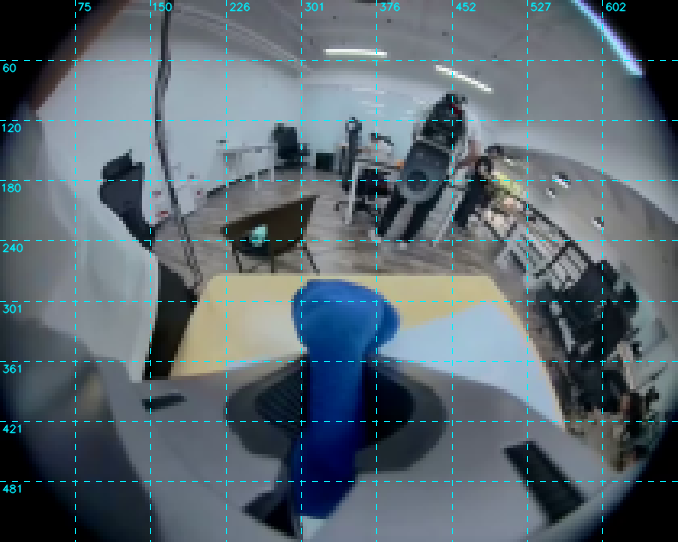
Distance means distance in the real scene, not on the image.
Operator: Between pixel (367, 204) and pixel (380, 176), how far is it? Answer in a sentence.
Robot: The distance from pixel (380, 176) to pixel (367, 204) is 0.49 m.
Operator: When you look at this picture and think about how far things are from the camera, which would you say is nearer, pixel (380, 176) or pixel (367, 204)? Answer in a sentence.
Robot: Between pixel (367, 204) and pixel (380, 176), the nearer to the camera turns out to be pixel (380, 176).
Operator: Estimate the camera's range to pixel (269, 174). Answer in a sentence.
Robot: Pixel (269, 174) appears at a camera distance of 3.18 m.
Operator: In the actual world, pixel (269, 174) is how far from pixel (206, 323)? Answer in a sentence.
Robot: Pixel (269, 174) and pixel (206, 323) are 4.06 m apart.
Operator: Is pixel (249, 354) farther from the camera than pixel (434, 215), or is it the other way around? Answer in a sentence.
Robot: Between pixel (249, 354) and pixel (434, 215), the object deeper in the scene is pixel (434, 215).
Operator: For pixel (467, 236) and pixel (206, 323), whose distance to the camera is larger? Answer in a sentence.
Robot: Of the two, pixel (467, 236) and pixel (206, 323), the farther is pixel (467, 236).
